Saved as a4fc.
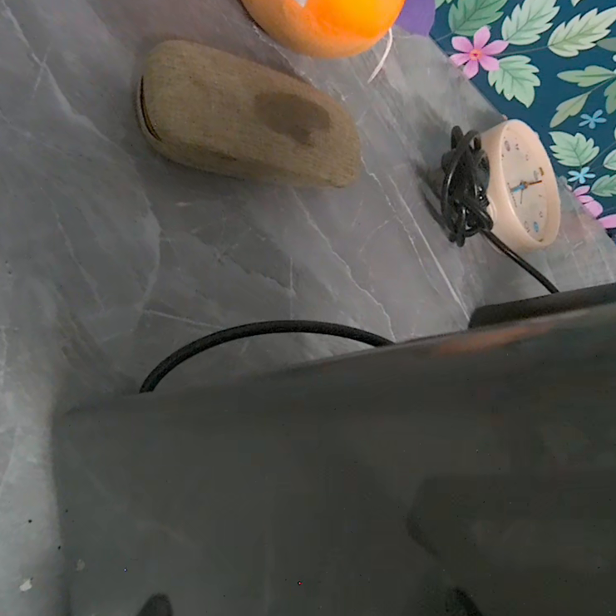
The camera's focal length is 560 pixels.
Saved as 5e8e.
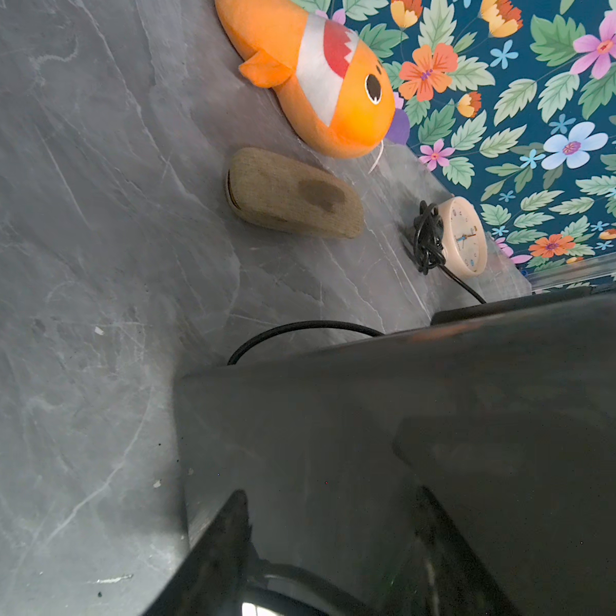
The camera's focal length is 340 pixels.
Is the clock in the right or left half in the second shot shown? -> right
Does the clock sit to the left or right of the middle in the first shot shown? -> right
